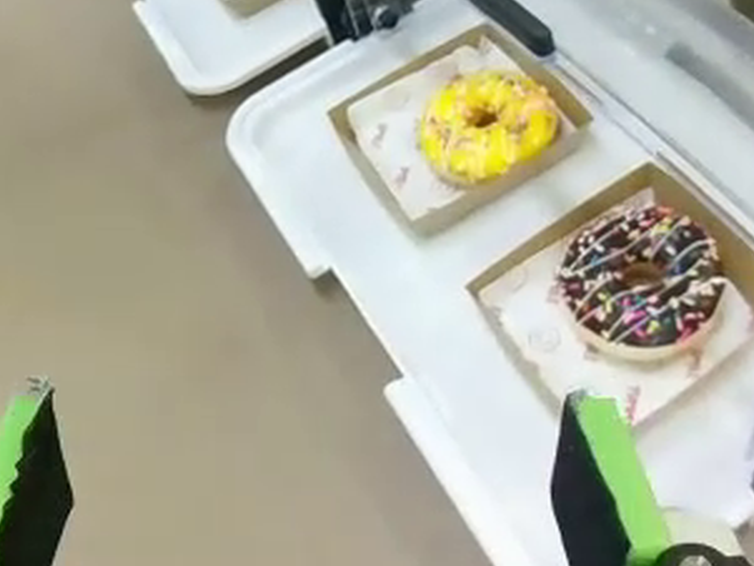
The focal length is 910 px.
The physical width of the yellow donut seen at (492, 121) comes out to 0.094 m.
